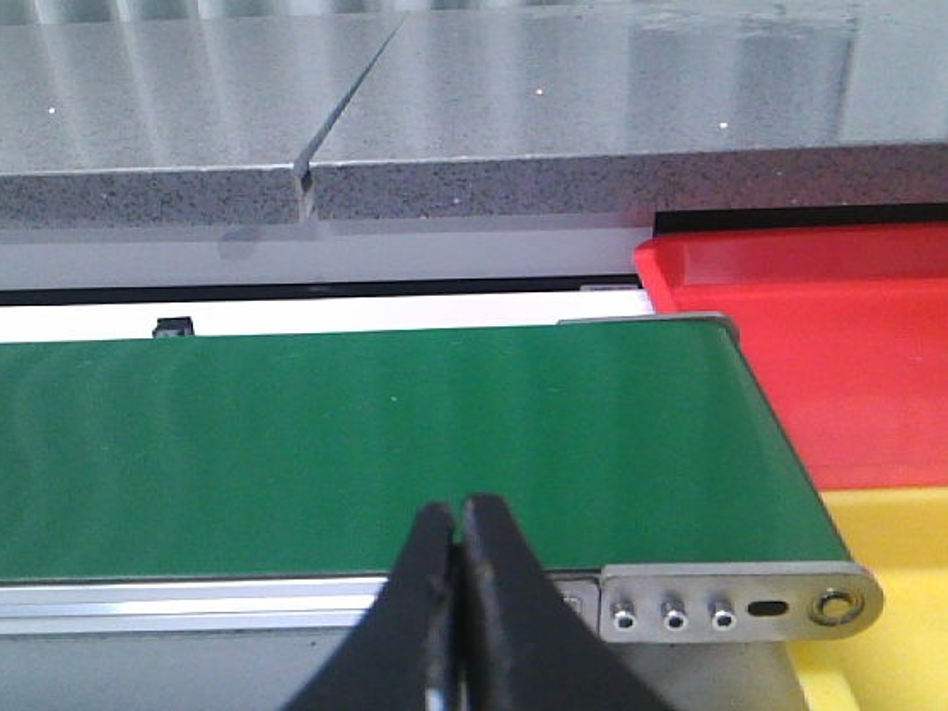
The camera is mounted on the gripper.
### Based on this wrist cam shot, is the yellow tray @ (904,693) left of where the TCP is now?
no

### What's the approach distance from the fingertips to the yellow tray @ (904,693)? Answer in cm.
Looks like 12.9 centimeters.

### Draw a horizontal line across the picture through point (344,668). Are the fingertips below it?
No.

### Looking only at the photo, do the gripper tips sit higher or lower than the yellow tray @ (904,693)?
The gripper tips are higher in the photo.

